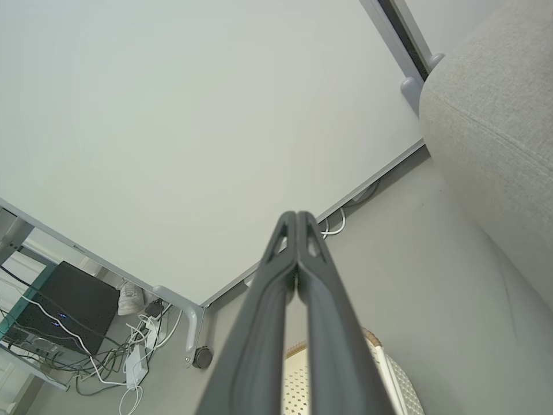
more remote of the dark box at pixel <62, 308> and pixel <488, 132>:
The dark box at pixel <62, 308>
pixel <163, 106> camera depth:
25.8 inches
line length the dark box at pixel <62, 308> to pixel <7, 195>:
53.5 inches
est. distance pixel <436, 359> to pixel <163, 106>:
29.5 inches
